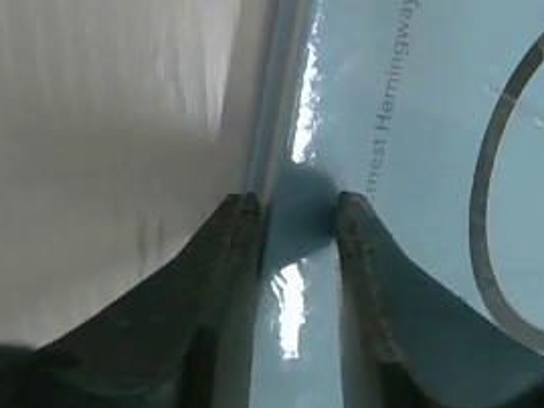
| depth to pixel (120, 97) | 135 mm. |
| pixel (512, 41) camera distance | 161 mm. |
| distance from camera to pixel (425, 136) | 158 mm. |
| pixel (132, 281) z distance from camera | 145 mm. |
